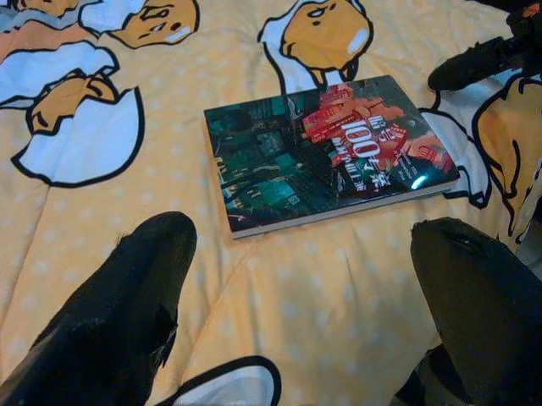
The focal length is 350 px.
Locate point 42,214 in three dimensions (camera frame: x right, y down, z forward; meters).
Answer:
(-0.192, 0.007, 0.285)

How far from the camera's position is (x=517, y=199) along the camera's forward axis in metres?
0.363

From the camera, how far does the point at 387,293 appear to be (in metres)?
0.272

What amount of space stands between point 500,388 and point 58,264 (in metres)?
0.283

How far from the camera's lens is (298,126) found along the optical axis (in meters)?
0.329

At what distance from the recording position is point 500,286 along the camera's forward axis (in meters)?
0.067

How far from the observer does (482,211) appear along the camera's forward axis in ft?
1.084

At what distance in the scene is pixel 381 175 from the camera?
0.976 ft

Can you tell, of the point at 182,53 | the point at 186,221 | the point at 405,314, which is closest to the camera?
the point at 186,221

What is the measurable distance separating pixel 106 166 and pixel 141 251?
0.269m

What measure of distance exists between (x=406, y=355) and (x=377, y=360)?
0.037 metres

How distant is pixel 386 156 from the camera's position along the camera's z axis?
308 millimetres

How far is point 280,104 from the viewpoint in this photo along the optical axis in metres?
0.345

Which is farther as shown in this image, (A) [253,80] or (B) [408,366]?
(A) [253,80]

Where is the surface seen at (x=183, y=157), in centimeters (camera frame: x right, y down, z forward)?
(-8.3, -4.3, 31.3)

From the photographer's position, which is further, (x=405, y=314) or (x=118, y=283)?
(x=405, y=314)

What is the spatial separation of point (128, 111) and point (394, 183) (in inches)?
10.54

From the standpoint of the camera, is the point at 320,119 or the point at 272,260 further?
the point at 320,119

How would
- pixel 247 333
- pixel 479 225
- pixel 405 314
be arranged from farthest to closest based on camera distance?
pixel 479 225
pixel 405 314
pixel 247 333

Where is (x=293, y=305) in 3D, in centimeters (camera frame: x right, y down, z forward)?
(1.3, 7.3, 25.0)

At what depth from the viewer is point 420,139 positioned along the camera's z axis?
31.5 cm

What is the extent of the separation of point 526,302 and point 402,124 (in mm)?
290
